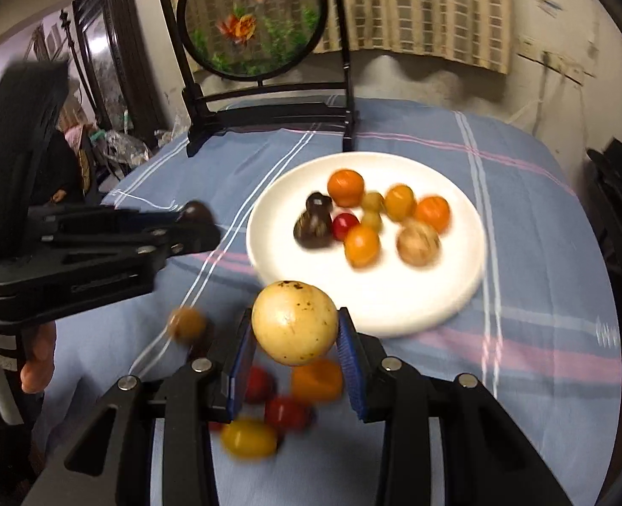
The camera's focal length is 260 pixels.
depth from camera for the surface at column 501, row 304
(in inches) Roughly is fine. Its depth is about 8 inches.
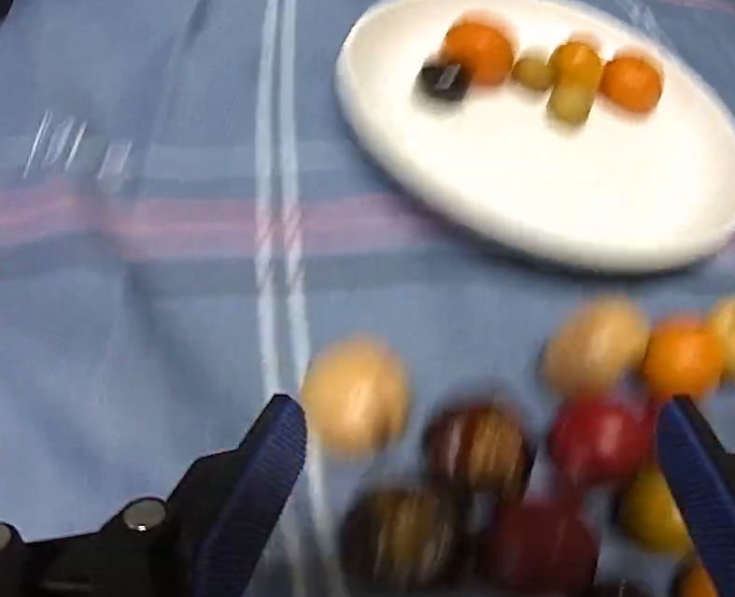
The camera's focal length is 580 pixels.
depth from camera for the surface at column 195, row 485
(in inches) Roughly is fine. Its depth is about 4 inches.
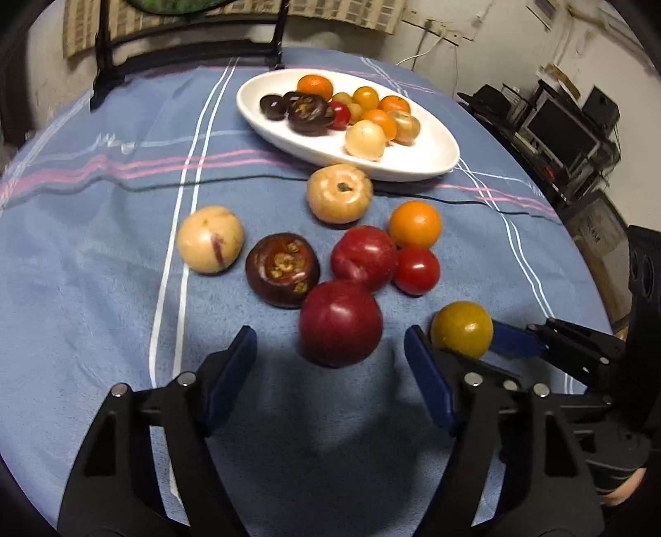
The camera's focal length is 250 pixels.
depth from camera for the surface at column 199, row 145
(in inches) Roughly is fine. Its depth is about 8 inches.
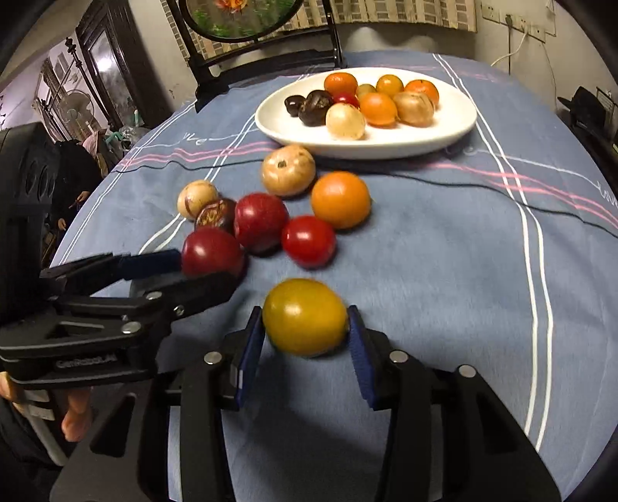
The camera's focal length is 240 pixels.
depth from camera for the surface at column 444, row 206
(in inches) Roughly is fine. Its depth is about 6 inches.
